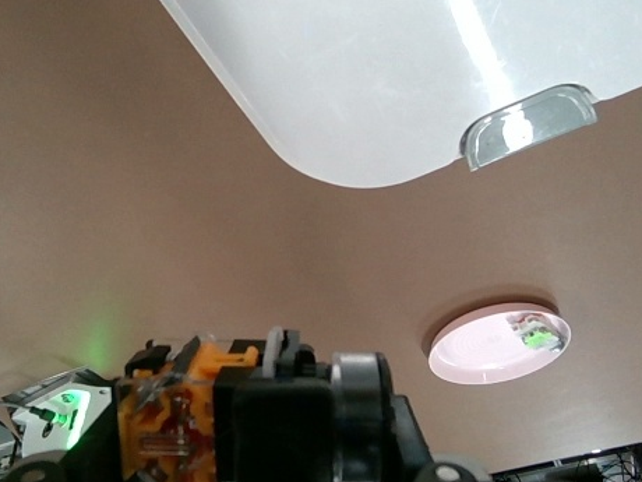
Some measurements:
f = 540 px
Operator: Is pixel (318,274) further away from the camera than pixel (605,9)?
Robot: Yes
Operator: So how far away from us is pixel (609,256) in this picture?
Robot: 23.4 inches
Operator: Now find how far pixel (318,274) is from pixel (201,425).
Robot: 18.2 inches
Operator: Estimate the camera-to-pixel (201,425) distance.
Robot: 4.8 inches
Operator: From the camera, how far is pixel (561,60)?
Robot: 9.5 inches
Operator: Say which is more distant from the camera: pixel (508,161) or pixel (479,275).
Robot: Pixel (479,275)
